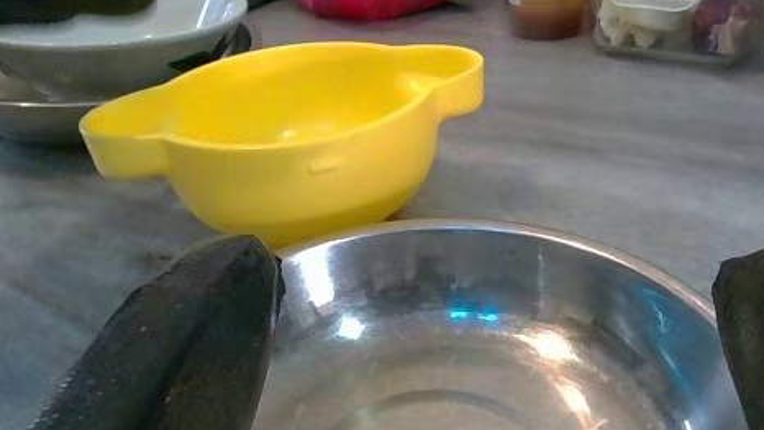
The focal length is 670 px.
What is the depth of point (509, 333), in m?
0.20
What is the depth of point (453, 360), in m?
0.20
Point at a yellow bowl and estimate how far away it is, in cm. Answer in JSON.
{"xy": [364, 109], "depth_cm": 29.7}
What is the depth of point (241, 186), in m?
0.21
